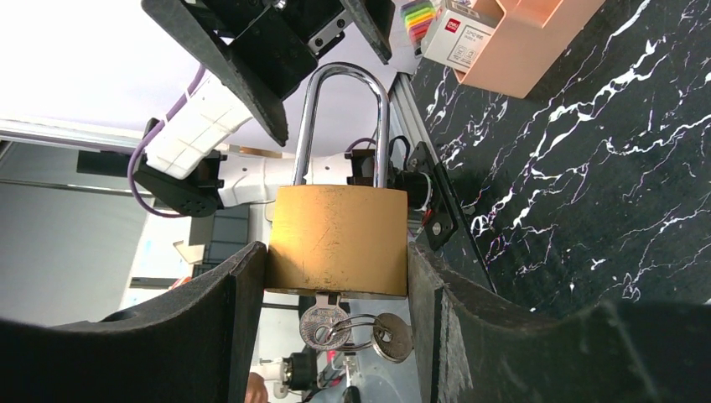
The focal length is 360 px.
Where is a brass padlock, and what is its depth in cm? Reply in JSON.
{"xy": [339, 224], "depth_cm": 14.7}
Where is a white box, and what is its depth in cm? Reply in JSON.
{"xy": [460, 31], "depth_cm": 37.9}
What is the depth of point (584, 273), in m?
0.335
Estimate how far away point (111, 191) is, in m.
2.719
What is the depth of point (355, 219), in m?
0.148
